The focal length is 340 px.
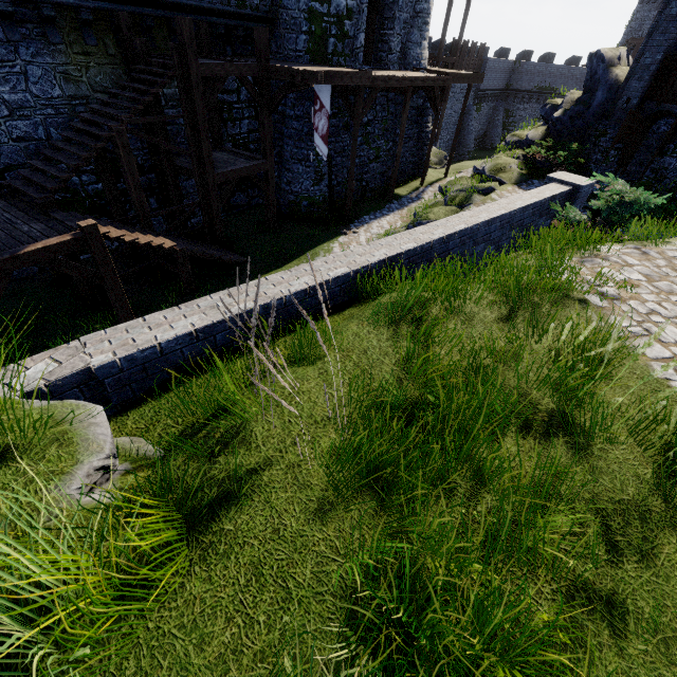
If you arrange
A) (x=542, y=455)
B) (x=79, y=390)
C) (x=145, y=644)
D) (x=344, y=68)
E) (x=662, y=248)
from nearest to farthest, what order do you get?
1. (x=145, y=644)
2. (x=542, y=455)
3. (x=79, y=390)
4. (x=662, y=248)
5. (x=344, y=68)

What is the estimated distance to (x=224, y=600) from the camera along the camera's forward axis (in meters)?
1.83

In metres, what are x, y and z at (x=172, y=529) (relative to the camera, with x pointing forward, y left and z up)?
(2.08, 1.02, -1.17)

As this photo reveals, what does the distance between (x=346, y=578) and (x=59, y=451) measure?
2013 millimetres

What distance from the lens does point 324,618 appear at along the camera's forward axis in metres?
1.80

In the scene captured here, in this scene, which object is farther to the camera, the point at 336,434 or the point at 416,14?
the point at 416,14

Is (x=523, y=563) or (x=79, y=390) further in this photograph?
(x=79, y=390)

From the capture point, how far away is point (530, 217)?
8133 millimetres

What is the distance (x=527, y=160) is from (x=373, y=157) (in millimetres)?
8124

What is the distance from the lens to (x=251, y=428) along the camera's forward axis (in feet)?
8.87

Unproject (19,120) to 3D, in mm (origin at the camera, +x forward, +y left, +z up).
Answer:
(9977, 9400, 6438)

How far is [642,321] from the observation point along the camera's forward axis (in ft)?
13.9

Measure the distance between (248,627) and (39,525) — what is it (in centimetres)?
119

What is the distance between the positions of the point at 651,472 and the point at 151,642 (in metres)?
3.50

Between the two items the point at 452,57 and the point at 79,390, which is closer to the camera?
the point at 79,390

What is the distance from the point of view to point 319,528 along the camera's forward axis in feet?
7.01

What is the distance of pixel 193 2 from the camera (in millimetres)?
11883

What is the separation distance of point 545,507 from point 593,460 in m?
0.68

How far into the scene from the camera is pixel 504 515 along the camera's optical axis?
2.12 metres

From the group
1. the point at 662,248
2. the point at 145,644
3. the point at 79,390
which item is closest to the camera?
the point at 145,644

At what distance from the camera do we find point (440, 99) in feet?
62.7

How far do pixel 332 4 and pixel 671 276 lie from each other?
16.7 m

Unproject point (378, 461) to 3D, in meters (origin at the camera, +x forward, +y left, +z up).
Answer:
(2.43, -0.28, -0.88)
